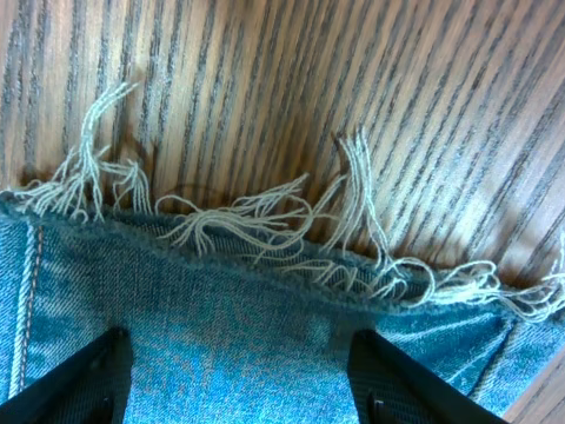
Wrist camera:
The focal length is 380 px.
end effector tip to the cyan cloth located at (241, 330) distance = 0.6 centimetres
